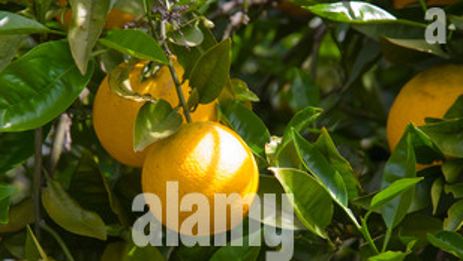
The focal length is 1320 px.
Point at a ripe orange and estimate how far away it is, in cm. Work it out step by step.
Pixel: (128, 110)
Opposite edges: (98, 135), (186, 81)
Apparent size = sqrt((186 - 98)**2 + (135 - 81)**2) = 103 px
True size ~ 6.8 cm
Distance = focal length * true size / apparent size = 1320 * 6.8 / 103 = 87.1 cm
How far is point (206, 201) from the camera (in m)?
0.813
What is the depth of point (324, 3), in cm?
86.7
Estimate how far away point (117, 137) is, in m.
0.868
